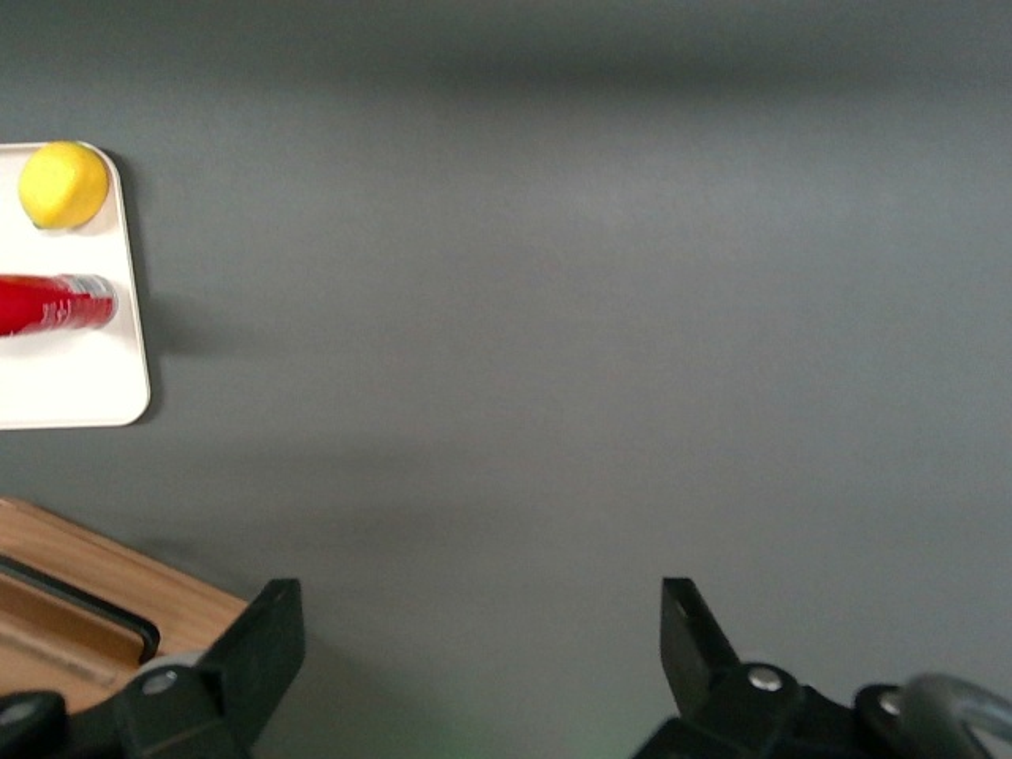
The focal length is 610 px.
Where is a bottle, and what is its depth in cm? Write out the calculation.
Location: (68, 301)
Edges: (58, 277), (58, 328)
Size in the image = 328 - 277 = 51 px
Physical size: about 4.5 cm
Distance from the camera = focal length * physical size / size in the image = 610 * 4.5 / 51 = 53.8 cm
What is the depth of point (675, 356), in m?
0.594
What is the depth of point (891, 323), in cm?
59.0
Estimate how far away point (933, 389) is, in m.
0.601
